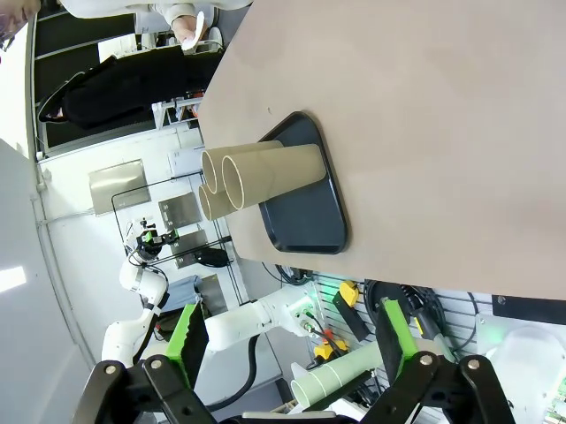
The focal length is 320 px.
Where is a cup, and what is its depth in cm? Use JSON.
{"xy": [258, 176], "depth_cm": 46.0}
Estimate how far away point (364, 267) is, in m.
0.518
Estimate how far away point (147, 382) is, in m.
0.089
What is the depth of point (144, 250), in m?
0.986
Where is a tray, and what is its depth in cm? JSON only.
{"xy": [303, 218], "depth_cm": 65.1}
